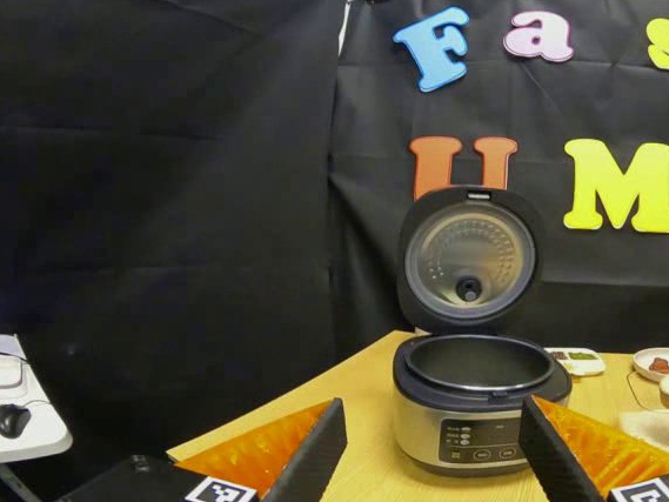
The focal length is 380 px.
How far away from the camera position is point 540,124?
35.26 inches

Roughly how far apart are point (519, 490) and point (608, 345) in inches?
29.56

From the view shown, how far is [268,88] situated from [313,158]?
281mm

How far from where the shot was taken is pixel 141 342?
0.791 meters

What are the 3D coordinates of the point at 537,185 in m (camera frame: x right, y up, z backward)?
(0.556, 0.213, -0.911)

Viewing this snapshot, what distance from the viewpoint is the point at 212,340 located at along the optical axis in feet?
3.043

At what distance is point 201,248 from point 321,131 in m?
0.549

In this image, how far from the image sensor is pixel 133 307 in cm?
78.2

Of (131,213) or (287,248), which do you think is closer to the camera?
(131,213)

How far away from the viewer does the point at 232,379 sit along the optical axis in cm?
96.4

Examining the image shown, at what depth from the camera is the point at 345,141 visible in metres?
1.135

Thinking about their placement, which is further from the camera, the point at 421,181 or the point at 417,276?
the point at 421,181

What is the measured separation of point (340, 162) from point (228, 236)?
1.432 feet

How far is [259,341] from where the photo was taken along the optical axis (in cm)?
102.7

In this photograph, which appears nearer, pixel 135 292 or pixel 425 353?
pixel 425 353

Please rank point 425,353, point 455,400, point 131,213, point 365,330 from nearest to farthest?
point 455,400
point 425,353
point 131,213
point 365,330

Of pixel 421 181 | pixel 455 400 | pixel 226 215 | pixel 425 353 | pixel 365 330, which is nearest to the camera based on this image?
pixel 455 400

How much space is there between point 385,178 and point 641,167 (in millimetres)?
765

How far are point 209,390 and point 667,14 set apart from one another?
1.915 meters

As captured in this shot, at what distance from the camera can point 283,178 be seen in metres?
1.055

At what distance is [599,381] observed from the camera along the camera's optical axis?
57.1cm

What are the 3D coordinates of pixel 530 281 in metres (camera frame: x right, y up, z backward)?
(0.283, -0.053, -0.488)

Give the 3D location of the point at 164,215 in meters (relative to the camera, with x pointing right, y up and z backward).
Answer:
(-0.417, 0.089, -0.829)
